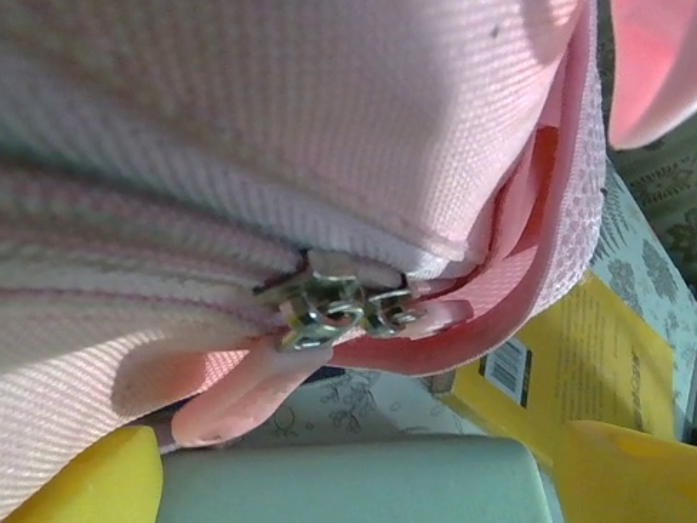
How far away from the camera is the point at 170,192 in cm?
6.0

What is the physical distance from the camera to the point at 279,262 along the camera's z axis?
0.07 metres

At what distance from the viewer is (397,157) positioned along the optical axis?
0.238 ft

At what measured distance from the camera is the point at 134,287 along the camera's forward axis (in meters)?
0.06

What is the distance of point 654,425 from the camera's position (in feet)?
1.22

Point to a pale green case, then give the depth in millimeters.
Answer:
(357, 502), 169 millimeters

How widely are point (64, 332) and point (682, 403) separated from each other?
49.4cm

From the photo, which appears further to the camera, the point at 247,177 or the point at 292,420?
the point at 292,420

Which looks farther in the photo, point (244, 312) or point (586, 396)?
point (586, 396)

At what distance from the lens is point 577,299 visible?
0.36 meters

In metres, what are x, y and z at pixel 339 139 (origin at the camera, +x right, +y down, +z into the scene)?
(-0.001, -0.015, 0.066)

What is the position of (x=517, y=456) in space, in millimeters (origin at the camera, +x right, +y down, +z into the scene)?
(66, 76, 219)

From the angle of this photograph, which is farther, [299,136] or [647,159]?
[647,159]

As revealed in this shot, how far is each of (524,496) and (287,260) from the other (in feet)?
0.59

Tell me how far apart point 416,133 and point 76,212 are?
0.134 feet

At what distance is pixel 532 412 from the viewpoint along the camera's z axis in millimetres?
290

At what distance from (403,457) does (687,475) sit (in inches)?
4.93

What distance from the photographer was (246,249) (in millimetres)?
70
